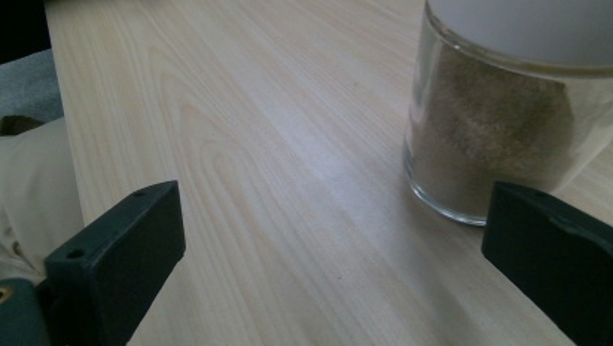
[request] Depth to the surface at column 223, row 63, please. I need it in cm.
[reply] Around 24.0 centimetres.
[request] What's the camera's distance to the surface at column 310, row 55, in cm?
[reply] The camera is 23.3 centimetres from the surface at column 310, row 55.
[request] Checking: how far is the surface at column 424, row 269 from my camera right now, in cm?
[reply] The surface at column 424, row 269 sits about 13.6 centimetres away.
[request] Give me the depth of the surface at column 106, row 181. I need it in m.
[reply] Looks like 0.185 metres.
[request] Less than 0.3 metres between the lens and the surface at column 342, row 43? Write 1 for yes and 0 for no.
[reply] 1
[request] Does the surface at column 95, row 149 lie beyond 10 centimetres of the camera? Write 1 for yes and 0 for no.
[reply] 1
